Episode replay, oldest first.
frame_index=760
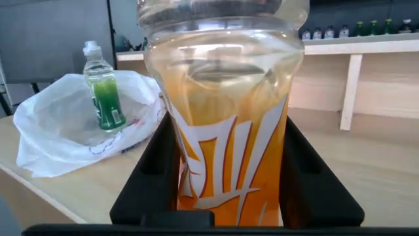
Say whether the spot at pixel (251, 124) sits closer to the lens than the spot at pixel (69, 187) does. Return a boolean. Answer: true
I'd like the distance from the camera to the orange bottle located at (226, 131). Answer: 7.9 cm
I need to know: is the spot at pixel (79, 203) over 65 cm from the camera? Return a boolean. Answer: false
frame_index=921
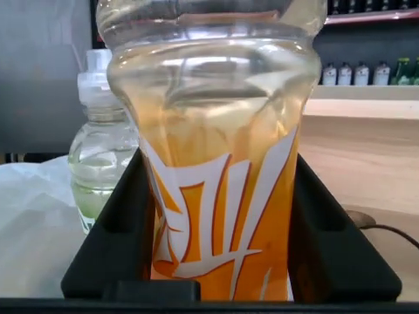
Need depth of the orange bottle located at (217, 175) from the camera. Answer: 8.0 cm
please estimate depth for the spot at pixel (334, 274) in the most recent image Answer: 6.9 cm
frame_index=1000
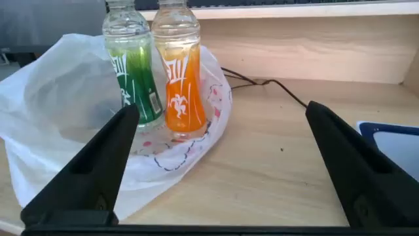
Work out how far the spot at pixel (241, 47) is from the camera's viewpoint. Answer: 58.5 cm
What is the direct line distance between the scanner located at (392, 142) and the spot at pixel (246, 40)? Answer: 42.1 cm
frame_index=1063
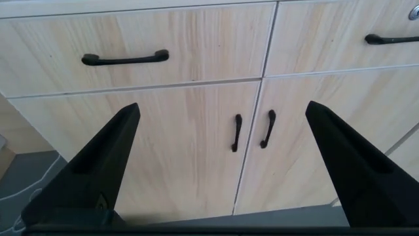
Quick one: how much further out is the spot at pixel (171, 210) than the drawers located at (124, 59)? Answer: 55.0 cm
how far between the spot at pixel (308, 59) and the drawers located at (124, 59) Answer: 34.2 cm
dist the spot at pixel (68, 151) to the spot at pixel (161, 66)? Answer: 37.0 cm
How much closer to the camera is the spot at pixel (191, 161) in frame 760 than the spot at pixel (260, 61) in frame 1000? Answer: 50.8 cm
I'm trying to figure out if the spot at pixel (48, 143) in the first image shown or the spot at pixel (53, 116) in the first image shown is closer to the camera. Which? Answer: the spot at pixel (48, 143) in the first image shown
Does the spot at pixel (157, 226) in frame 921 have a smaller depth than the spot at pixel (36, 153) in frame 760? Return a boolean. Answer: true
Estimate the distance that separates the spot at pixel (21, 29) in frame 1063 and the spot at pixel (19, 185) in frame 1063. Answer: 121.6 cm
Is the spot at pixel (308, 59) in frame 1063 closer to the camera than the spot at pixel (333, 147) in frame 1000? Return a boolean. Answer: false
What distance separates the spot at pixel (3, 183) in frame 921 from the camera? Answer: 19.6 cm
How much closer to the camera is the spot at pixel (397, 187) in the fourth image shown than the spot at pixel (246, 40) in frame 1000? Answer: 50.5 cm
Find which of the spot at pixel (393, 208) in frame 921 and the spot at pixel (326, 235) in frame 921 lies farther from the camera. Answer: the spot at pixel (393, 208) in frame 921
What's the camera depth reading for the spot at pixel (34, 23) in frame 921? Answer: 38.4 cm
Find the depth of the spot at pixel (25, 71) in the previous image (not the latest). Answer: 26.1 cm
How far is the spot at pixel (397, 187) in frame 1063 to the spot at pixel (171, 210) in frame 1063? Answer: 93.1 cm
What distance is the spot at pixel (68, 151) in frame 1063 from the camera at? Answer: 55.1 cm
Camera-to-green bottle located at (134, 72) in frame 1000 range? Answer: 33.0 cm
